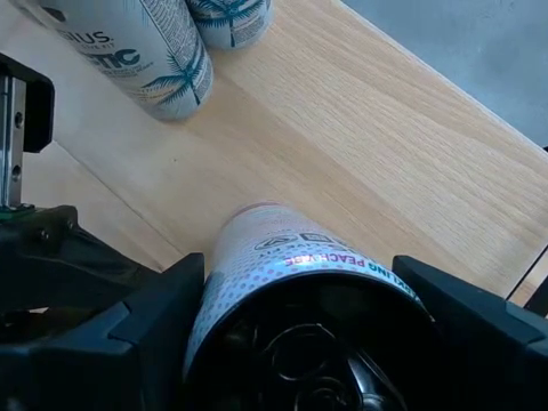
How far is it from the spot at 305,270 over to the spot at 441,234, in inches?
Roughly 7.2 inches in a straight line.
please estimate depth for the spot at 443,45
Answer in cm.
That's 125.3 centimetres.
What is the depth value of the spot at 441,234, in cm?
I'd say 22.8 centimetres.
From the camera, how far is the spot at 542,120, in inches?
Roughly 47.2 inches.
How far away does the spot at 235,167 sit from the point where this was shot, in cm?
Maybe 24.0 centimetres.
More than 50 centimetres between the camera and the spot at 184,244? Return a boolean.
False
